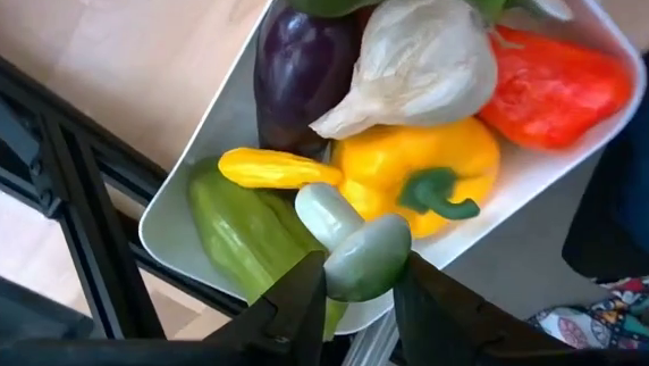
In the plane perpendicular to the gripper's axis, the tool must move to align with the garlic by 2.0 centimeters right and 5.9 centimeters up.
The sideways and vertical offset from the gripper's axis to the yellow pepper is 3.7 centimeters right and 1.7 centimeters up.
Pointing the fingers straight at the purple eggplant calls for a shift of 1.5 centimeters left and 5.8 centimeters up.
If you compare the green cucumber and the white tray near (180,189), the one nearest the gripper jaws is the green cucumber.
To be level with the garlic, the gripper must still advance 2.5 centimeters.
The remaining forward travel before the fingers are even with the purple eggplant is 5.3 centimeters.
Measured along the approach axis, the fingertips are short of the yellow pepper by 5.6 centimeters.
